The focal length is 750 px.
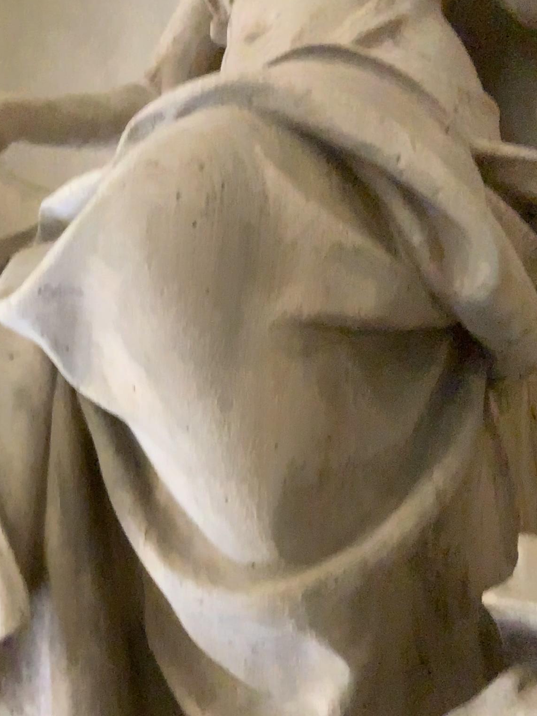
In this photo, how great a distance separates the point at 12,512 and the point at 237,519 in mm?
397

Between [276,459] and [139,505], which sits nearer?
[276,459]

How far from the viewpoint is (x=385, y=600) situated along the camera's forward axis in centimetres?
105

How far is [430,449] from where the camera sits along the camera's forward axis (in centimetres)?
112

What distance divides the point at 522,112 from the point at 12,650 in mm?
1785

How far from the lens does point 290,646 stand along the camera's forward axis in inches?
38.7

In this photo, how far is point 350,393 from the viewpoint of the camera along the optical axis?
1008 mm

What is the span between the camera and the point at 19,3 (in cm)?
297

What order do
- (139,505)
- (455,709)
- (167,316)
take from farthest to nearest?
1. (139,505)
2. (455,709)
3. (167,316)

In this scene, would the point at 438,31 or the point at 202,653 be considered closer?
the point at 202,653

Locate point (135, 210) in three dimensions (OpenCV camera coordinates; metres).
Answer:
(-0.15, -0.17, 0.88)

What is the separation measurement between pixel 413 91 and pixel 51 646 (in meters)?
1.12

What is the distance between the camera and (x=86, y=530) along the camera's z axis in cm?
116

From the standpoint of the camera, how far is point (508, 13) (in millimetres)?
2120

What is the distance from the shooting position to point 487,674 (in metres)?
1.07

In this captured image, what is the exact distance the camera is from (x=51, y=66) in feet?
9.65

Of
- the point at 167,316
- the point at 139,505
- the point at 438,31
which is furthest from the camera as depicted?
the point at 438,31

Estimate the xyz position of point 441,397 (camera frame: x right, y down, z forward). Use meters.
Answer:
(0.27, 0.06, 1.19)

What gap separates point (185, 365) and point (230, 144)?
282mm

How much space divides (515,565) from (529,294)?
0.42 m

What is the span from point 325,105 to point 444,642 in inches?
32.3

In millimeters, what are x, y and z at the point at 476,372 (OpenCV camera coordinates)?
(340, 24, 1240)

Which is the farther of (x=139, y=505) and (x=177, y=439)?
(x=139, y=505)
